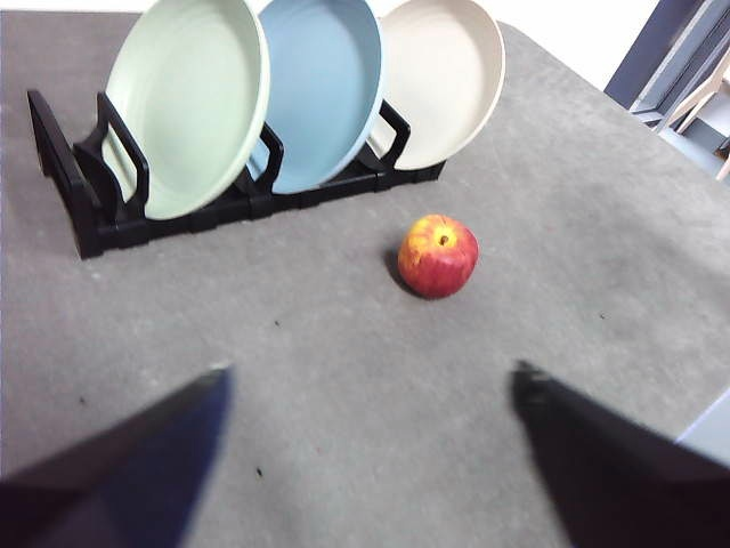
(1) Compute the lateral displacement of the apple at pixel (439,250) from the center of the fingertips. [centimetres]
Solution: Right 5.9 centimetres
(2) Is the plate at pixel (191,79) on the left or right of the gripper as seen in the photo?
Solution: Left
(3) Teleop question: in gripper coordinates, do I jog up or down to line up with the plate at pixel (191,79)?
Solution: Up
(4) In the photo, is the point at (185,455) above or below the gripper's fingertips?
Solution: Below
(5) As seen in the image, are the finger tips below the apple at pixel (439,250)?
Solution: Yes
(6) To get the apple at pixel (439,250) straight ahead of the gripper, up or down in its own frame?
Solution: Down
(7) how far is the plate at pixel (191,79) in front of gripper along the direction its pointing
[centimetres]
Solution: 37.3 centimetres
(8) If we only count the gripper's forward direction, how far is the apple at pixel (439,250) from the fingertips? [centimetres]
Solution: 32.6 centimetres
